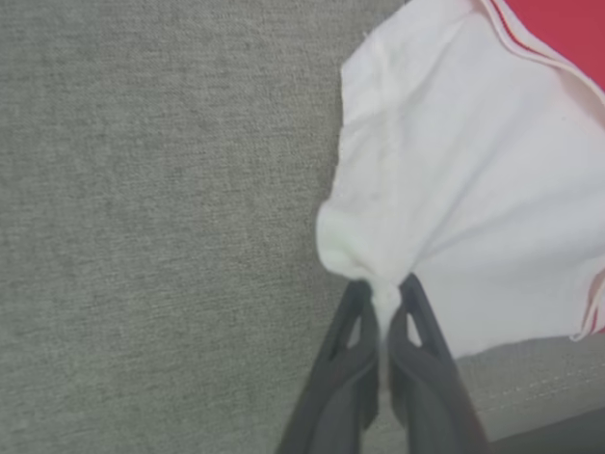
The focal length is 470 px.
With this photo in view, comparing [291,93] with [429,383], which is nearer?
[429,383]

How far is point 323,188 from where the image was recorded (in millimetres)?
179

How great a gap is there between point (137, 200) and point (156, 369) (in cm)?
5.7

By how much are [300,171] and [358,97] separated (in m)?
0.034

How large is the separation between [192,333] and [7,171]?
79 mm

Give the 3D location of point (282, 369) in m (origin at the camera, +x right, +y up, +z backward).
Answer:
(-0.007, -0.051, -0.171)

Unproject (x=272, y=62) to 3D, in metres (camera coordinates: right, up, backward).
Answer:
(-0.011, 0.061, -0.184)

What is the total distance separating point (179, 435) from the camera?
0.166m

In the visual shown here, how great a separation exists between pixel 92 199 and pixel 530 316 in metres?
0.166

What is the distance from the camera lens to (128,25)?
0.601 ft

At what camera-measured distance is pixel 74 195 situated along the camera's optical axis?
17.3 cm

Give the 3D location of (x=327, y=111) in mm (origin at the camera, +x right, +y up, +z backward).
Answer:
(9, 44, -183)

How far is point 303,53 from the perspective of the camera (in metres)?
0.186

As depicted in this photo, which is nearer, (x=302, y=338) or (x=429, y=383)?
(x=429, y=383)

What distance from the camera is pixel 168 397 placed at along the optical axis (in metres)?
0.167

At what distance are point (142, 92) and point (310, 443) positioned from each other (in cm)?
14.8

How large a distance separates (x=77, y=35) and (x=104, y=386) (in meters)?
0.120

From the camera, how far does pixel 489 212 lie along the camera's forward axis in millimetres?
156

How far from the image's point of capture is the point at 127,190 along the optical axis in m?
0.174

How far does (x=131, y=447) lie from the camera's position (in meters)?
0.165
